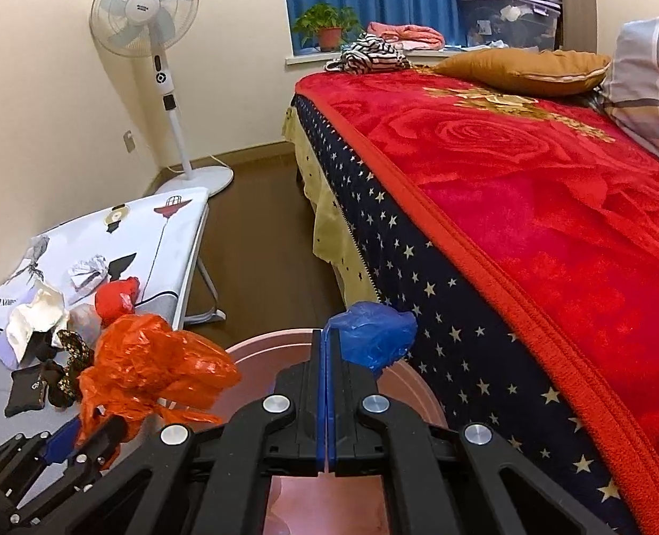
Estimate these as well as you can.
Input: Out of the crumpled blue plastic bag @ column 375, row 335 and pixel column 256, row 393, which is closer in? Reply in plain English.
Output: The nearer one is the crumpled blue plastic bag @ column 375, row 335.
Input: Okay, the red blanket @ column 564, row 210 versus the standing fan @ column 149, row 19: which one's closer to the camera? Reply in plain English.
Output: Should be the red blanket.
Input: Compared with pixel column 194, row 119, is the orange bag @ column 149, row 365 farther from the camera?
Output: No
